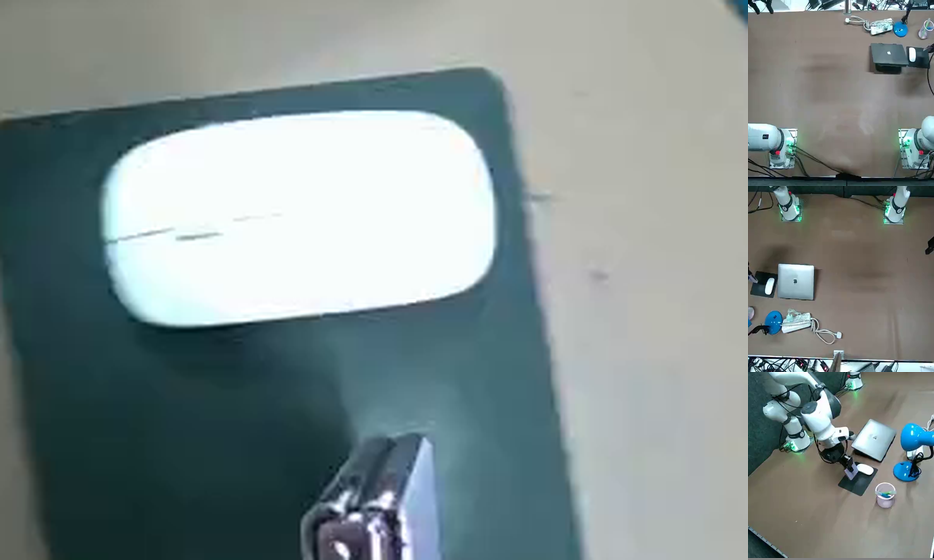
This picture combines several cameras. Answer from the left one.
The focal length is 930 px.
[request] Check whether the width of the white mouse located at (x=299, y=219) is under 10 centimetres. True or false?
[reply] true
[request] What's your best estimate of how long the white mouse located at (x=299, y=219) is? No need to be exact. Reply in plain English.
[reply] Roughly 11 centimetres.
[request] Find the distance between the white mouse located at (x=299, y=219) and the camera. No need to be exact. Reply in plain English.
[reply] Depth: 26 centimetres.
